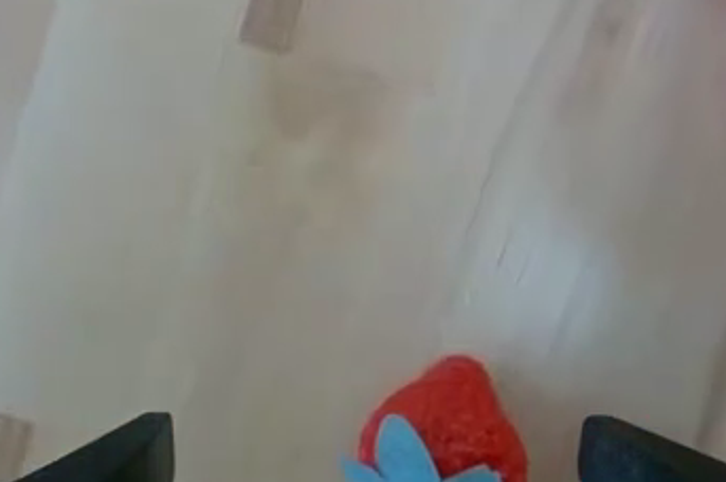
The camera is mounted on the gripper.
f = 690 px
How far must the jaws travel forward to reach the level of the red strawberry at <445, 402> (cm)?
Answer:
3 centimeters.
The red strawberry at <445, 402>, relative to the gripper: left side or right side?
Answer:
Right.
